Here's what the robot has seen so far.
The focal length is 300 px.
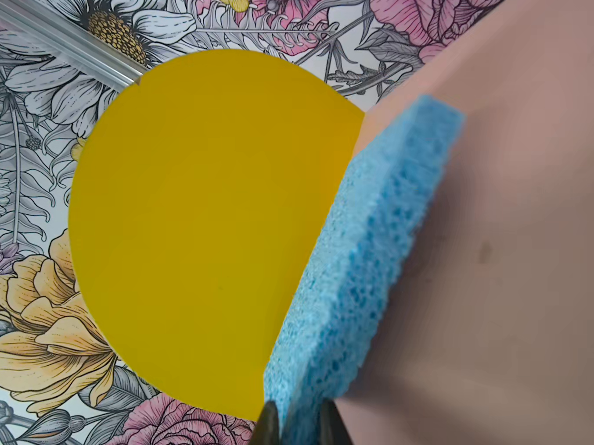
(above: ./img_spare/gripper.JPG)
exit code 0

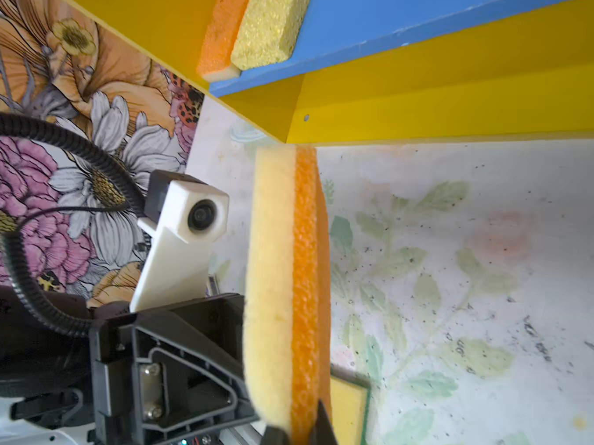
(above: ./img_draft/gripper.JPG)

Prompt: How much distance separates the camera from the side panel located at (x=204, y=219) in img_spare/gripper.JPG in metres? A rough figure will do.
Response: 0.16 m

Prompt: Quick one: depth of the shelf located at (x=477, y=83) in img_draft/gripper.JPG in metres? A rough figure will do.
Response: 0.28 m

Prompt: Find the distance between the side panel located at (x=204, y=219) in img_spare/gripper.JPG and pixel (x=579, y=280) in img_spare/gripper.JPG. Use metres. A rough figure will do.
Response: 0.15 m

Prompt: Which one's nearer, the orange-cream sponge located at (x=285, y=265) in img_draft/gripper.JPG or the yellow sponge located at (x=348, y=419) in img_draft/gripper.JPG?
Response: the orange-cream sponge

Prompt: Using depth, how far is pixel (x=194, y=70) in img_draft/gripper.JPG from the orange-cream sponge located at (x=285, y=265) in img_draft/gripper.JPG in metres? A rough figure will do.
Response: 0.34 m

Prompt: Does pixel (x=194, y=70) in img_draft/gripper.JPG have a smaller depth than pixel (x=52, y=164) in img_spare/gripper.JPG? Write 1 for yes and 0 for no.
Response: 1

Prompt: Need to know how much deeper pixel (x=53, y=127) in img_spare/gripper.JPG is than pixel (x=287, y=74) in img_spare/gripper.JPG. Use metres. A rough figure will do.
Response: 0.29 m

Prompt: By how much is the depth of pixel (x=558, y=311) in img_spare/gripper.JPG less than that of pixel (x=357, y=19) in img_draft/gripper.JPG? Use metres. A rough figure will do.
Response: 0.15 m

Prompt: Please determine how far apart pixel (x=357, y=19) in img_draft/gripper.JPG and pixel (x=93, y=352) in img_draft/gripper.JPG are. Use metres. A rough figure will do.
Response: 0.25 m

